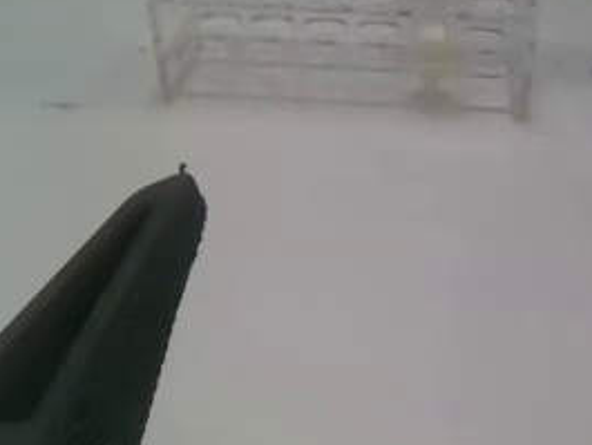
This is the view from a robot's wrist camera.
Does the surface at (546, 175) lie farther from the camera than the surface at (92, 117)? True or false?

False

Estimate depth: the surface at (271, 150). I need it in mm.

Approximately 443 mm.

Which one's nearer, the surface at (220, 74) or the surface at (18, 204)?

The surface at (18, 204) sits closer.

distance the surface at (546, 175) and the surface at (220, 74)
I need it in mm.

approx 223 mm

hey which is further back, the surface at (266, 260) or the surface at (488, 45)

The surface at (488, 45).

